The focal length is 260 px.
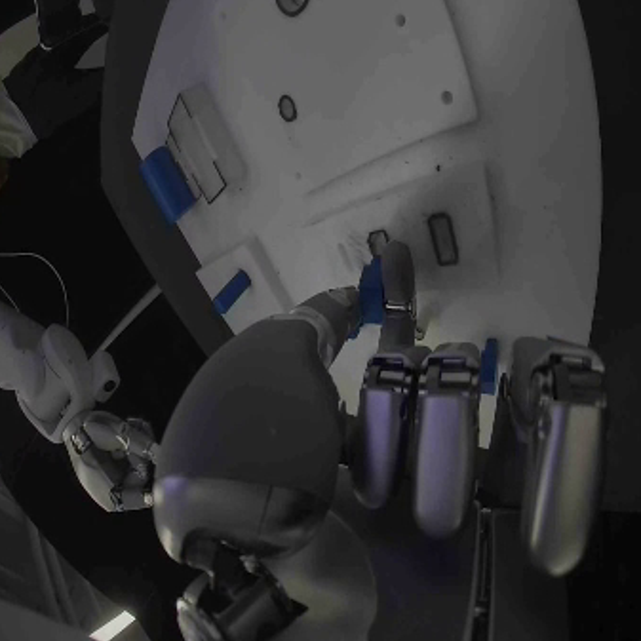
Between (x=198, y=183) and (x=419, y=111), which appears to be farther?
(x=198, y=183)

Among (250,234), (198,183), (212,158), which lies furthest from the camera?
(250,234)

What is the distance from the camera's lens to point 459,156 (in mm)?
95

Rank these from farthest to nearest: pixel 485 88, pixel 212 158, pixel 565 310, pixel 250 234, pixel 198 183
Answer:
pixel 250 234 > pixel 198 183 > pixel 212 158 > pixel 565 310 > pixel 485 88

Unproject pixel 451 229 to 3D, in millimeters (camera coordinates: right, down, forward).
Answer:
(61, -35, 109)

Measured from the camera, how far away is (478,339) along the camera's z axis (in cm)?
14.3

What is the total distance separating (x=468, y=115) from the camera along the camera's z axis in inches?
3.04

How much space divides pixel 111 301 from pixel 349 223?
130.3 centimetres

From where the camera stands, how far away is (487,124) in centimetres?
8.0

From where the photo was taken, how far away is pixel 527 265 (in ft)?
0.33

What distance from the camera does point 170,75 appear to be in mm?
159

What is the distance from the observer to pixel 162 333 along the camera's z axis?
3.868ft

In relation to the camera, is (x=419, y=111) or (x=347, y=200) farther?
(x=347, y=200)

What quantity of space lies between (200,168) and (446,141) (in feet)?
0.57

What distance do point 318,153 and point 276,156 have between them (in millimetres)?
41

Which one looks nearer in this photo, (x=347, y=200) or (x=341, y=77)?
(x=341, y=77)

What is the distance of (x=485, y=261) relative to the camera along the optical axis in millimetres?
107

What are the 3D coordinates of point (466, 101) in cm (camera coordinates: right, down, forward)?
(5.4, -6.7, 7.5)

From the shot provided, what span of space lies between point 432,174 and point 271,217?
0.414ft

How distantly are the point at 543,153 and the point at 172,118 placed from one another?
0.759 feet

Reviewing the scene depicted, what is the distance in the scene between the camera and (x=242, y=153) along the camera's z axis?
0.559 feet

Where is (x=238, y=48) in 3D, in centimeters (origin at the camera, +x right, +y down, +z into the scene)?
(-5.1, -12.6, 11.6)

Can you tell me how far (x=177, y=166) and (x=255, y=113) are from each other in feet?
0.42
